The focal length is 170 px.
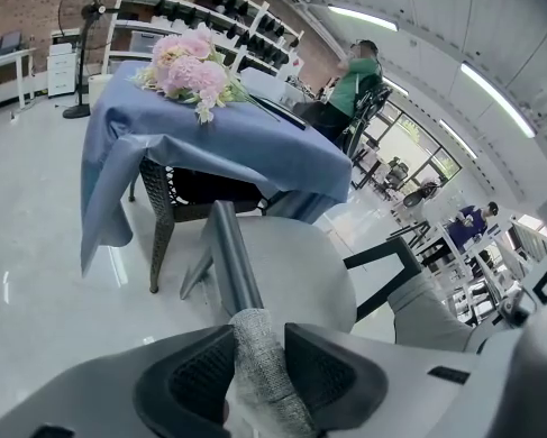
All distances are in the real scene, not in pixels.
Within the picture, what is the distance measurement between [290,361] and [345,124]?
1.98 metres

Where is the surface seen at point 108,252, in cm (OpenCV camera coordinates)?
(-71.2, 12.1, 53.1)

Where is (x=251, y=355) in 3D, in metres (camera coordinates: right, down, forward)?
(-0.012, 0.079, 0.079)

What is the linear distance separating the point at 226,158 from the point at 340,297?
0.42m

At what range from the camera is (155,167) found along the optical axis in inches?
9.94

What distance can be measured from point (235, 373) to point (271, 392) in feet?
0.09

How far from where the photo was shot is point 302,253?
43.3 centimetres

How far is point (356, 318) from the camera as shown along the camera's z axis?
1.419 feet

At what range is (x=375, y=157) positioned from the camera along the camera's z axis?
2.76 metres

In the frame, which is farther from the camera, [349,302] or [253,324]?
[349,302]

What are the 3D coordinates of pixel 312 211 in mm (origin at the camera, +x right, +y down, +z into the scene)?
(150, -29, 645)

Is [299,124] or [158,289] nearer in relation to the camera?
[299,124]

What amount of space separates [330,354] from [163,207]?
0.42 m

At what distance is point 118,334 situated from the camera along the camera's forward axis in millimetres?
367

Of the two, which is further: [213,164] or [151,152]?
[213,164]

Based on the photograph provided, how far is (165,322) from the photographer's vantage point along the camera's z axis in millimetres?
485

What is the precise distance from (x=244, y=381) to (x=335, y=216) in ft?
6.36

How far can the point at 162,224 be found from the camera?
406 mm

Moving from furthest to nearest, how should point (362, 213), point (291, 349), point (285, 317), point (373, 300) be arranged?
point (362, 213), point (373, 300), point (285, 317), point (291, 349)

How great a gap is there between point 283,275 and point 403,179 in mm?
5397

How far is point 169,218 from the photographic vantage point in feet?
1.29

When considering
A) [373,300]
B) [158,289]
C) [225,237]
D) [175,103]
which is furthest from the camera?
[158,289]

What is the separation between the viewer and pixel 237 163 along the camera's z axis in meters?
0.26
